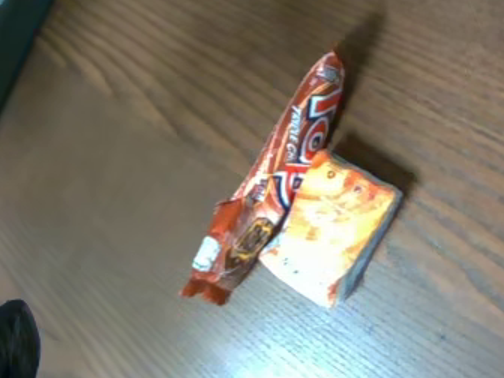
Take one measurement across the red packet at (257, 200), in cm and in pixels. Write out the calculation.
Physical span ≈ 15.4 cm
Endpoints: (195, 294), (344, 71)
Span in the image = √((344 − 195)² + (294 − 71)²) = 268 px
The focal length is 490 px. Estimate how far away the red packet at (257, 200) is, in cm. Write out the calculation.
Depth = focal length × physical span / span in the image = 490 × 15.4 / 268 = 28.2 cm
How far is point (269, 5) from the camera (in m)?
0.336
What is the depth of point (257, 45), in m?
0.335
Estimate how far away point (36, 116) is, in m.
0.419
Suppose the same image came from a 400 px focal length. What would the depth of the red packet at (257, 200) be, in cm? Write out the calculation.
Depth = focal length × physical span / span in the image = 400 × 15.4 / 268 = 23.0 cm
